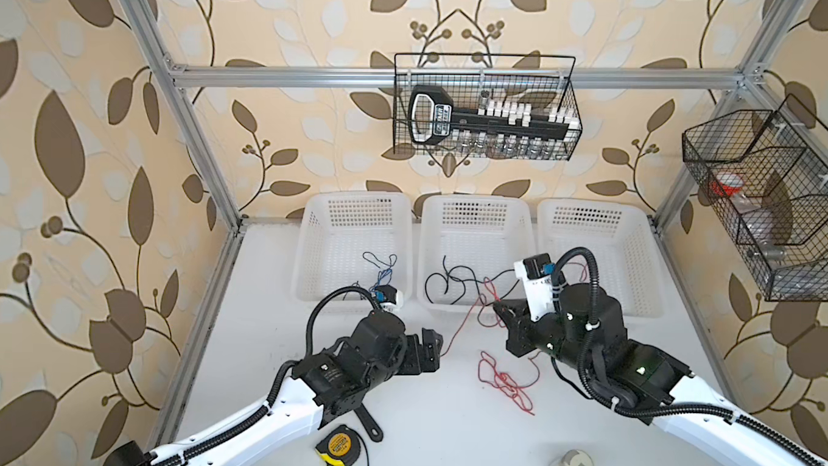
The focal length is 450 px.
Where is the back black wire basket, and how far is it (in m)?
(447, 105), 0.833 m
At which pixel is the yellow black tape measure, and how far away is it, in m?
(338, 449), 0.818 m
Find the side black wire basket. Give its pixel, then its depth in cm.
(814, 223), 73.3 cm
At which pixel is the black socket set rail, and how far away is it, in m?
(433, 114), 0.848 m
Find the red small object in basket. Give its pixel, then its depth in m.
(729, 190), 0.822 m
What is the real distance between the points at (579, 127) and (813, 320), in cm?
53.2
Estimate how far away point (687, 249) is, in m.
1.17
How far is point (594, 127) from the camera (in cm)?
103.6
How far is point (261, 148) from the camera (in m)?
1.09
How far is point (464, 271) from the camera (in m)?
1.12
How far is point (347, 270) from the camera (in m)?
1.13
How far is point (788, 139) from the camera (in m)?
0.79
